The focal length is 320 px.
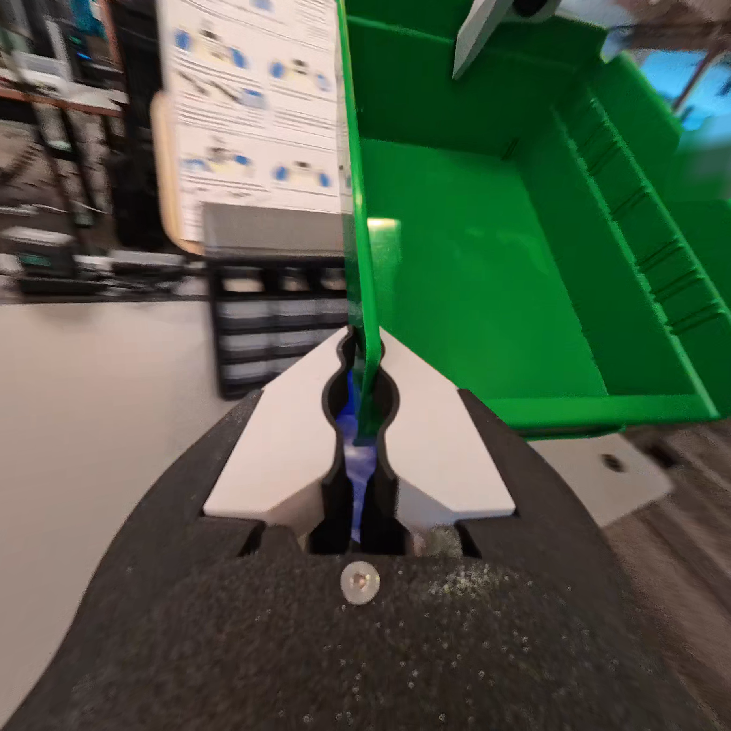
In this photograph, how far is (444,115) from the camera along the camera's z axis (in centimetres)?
28.0

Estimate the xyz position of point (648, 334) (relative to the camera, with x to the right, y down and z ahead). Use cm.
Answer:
(18.1, -2.0, 20.4)

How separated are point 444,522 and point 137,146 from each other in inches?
78.19

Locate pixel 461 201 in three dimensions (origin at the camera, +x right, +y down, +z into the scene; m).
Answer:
(0.085, -0.144, 0.279)

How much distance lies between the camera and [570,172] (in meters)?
0.26

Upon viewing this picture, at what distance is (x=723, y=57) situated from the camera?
412.4cm

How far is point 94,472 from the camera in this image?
0.34m

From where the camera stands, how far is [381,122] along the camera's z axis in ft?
0.93

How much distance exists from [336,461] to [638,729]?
0.186ft

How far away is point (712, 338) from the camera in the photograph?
6.93 inches

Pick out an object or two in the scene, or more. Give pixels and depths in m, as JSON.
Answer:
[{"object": "tabletop", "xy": [89, 413], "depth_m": 0.385}, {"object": "printed sheet", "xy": [252, 98], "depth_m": 0.493}]

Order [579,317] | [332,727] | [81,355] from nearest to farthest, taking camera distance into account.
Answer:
[332,727]
[579,317]
[81,355]

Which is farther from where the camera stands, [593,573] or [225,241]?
[225,241]

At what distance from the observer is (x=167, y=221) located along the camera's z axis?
47.9 centimetres

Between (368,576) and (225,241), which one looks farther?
(225,241)

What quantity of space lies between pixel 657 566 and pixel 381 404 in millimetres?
1533

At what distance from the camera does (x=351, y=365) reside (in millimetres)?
127

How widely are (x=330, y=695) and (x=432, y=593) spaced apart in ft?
0.06
